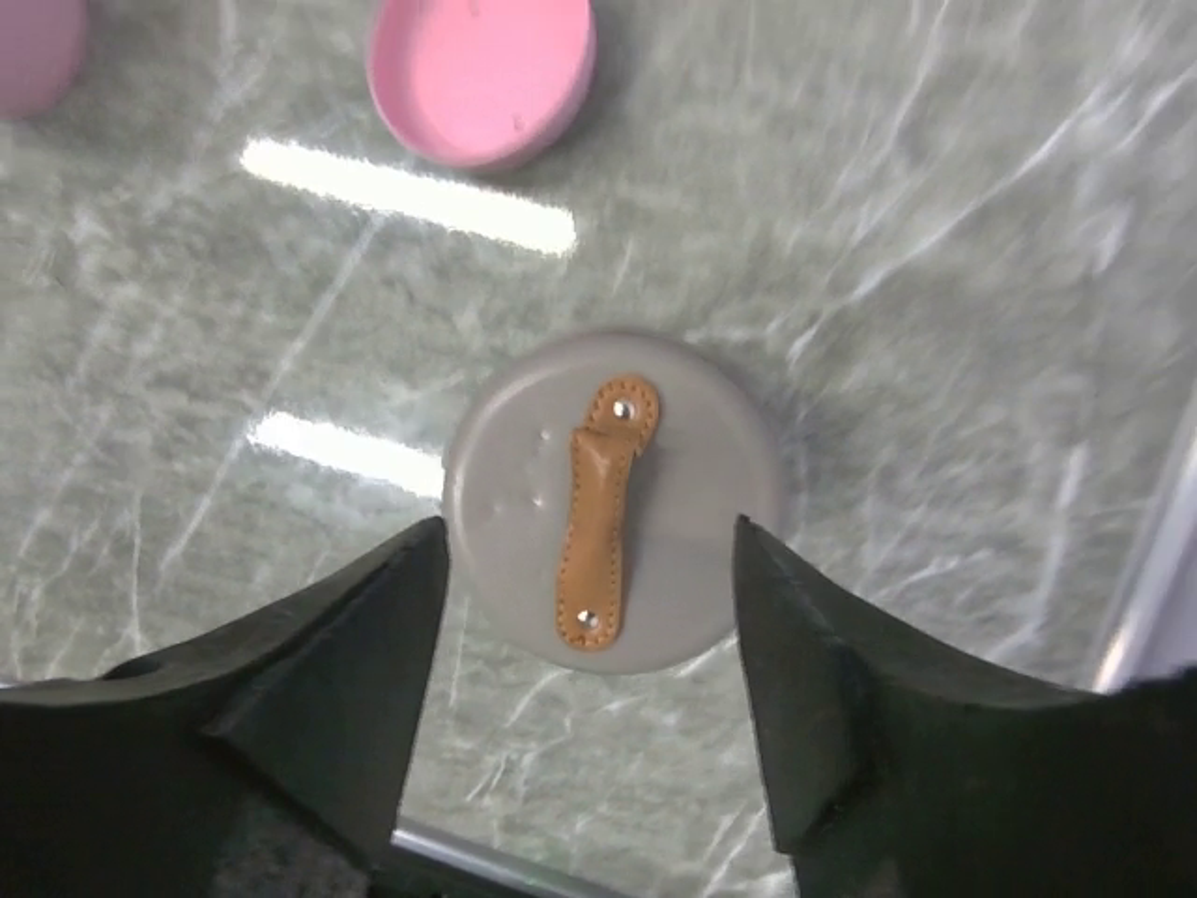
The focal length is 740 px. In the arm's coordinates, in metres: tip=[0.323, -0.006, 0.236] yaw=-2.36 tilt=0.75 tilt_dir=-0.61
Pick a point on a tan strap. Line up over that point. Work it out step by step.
Tan strap: at (595, 535)
Where the gripper would land: (627, 484)
Error right in the picture: about -0.008 m
Error up in the picture: about -0.016 m
Picture right, in the arm's axes = (cos(yaw), sin(yaw)) = (cos(-2.36), sin(-2.36)) = (-0.710, -0.704)
Picture up, in the arm's axes = (-sin(yaw), cos(yaw)) = (0.704, -0.710)
Move = error right * picture right + error up * picture up = -0.008 * (-0.710, -0.704) + (-0.016) * (0.704, -0.710) = (-0.006, 0.017) m
Target = tip + move = (0.323, -0.006) + (-0.006, 0.017) = (0.317, 0.011) m
Distance to move = sqrt((-0.006)^2 + 0.017^2) = 0.018 m
Lined up before moving (within 0.02 m)? 0.018 < 0.02, so yes
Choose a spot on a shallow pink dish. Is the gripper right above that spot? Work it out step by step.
Shallow pink dish: at (483, 75)
Where the gripper would land: (627, 484)
Error right in the picture: about -0.096 m
Error up in the picture: about 0.167 m
Picture right, in the arm's axes = (cos(yaw), sin(yaw)) = (cos(-2.36), sin(-2.36)) = (-0.710, -0.704)
Picture up, in the arm's axes = (-sin(yaw), cos(yaw)) = (0.704, -0.710)
Move = error right * picture right + error up * picture up = -0.096 * (-0.710, -0.704) + 0.167 * (0.704, -0.710) = (0.186, -0.051) m
Target = tip + move = (0.323, -0.006) + (0.186, -0.051) = (0.509, -0.057) m
Distance to move = sqrt(0.186^2 + (-0.051)^2) = 0.193 m
Lined up (within 0.02 m)? 0.193 >= 0.02, so no
